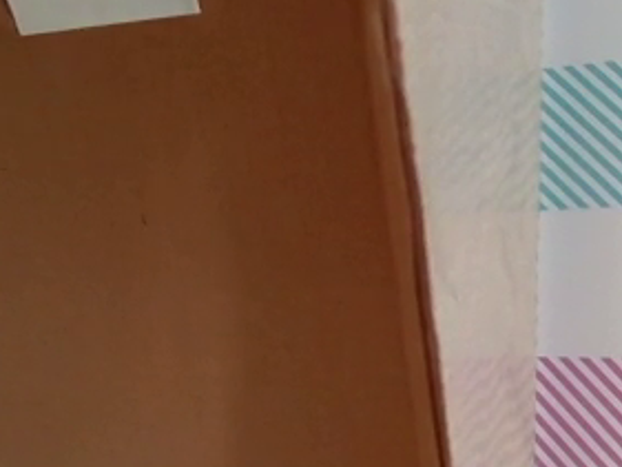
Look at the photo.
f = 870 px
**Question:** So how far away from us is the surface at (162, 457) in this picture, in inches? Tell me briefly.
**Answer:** The surface at (162, 457) lies at roughly 3.9 inches from the camera.

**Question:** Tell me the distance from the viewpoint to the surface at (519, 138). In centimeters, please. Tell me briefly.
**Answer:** In this image, the depth of the surface at (519, 138) is roughly 44.5 centimeters.

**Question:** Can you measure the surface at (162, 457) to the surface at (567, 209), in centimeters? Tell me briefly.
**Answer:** As the crow flies, the surface at (162, 457) to the surface at (567, 209) is 43.3 centimeters.

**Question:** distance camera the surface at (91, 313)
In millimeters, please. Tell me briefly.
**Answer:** The estimated depth of the surface at (91, 313) from the camera is 97 millimeters.

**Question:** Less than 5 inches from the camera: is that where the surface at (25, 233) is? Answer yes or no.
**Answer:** Yes

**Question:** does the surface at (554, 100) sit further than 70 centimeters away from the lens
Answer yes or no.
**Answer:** No

